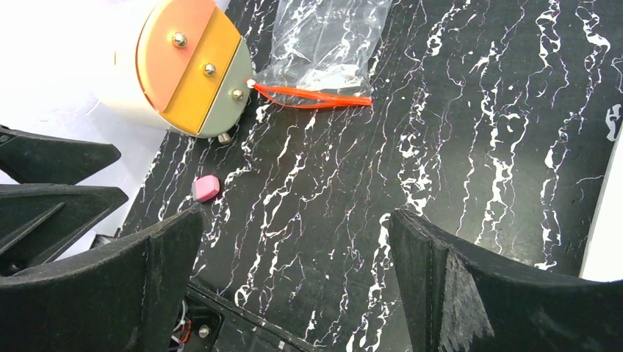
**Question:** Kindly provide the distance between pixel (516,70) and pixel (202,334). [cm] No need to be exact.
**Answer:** 64

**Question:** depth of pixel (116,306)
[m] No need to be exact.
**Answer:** 0.08

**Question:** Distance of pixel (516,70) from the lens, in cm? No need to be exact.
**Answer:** 47

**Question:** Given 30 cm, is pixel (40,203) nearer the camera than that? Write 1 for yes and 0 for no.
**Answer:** 1

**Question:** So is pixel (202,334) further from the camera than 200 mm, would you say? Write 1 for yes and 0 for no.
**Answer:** 1

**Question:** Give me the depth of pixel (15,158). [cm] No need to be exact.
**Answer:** 26

